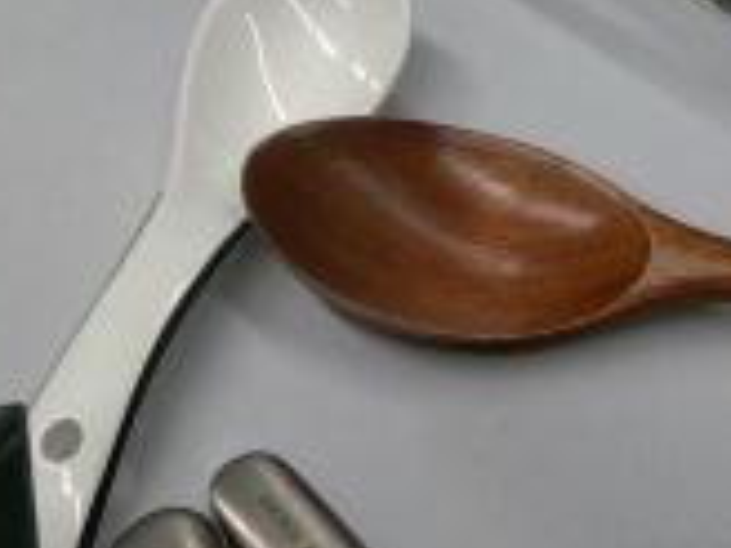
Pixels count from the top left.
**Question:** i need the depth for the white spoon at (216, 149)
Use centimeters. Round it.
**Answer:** That's 17 cm.

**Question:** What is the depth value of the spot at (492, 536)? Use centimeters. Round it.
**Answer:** 13 cm from the camera.

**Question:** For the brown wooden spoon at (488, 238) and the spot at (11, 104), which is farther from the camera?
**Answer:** Probably the spot at (11, 104).

